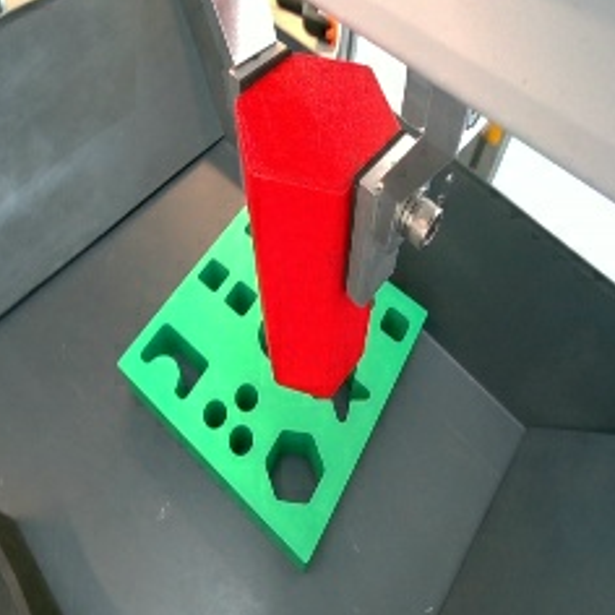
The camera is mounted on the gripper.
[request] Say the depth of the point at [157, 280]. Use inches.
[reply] Seen from the camera, the point at [157, 280] lies at a depth of 19.6 in.
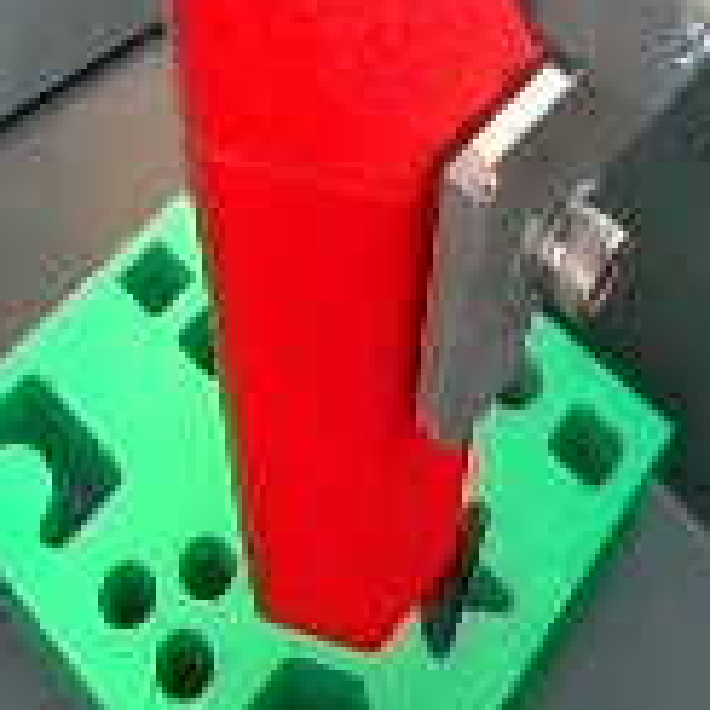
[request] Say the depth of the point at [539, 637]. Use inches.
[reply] Seen from the camera, the point at [539, 637] lies at a depth of 13.5 in.
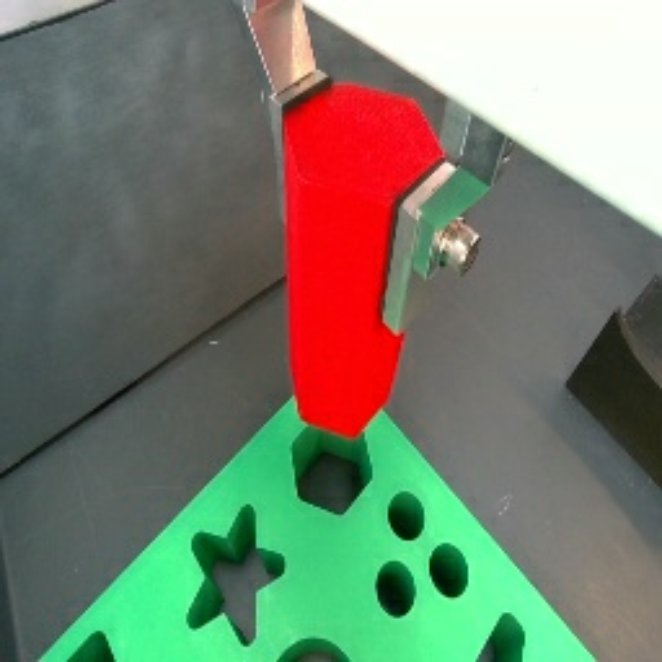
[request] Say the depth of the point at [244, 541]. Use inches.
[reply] Seen from the camera, the point at [244, 541] lies at a depth of 10.6 in.
